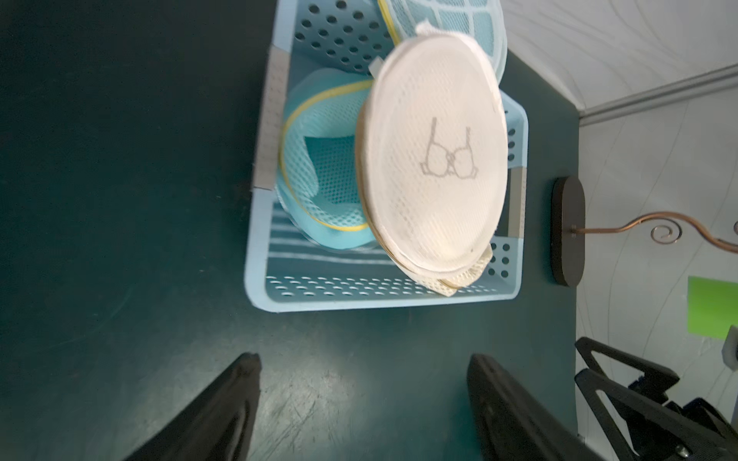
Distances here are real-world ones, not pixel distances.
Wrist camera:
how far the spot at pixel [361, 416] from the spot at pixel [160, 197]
Straight line: 10.6 in.
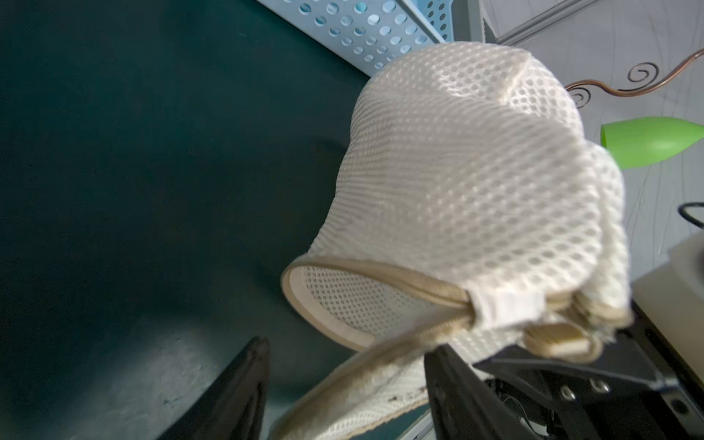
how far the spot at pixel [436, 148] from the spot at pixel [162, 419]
Straight line: 7.1 in.
